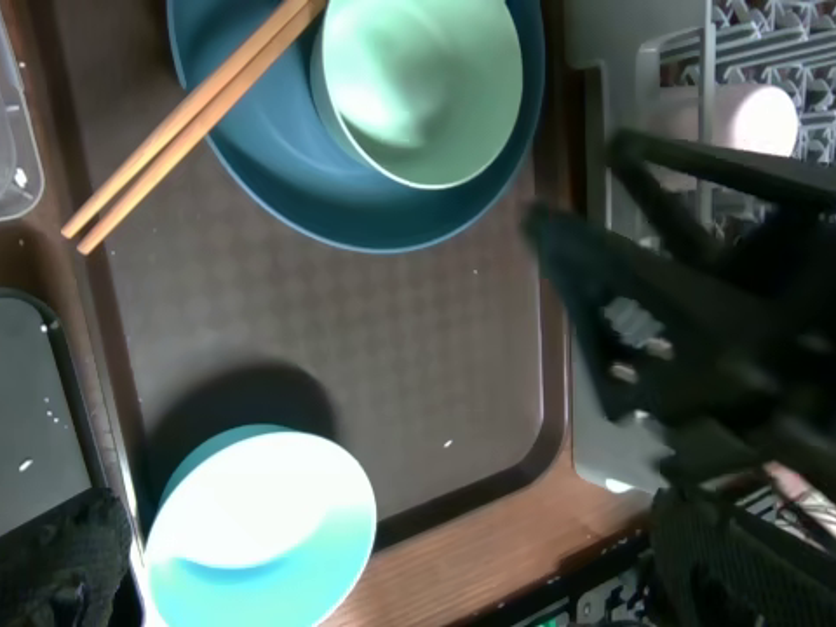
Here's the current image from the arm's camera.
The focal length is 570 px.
### Looking down the gripper's axis, how far ahead of the tips is the large dark-blue round plate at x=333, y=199?
1) 5.7 inches
2) 2.0 inches
3) 3.4 inches
4) 9.5 inches
4

### How far left or right should I steer the arm to line up with the large dark-blue round plate?
1) left 1.1 inches
2) right 1.1 inches
1

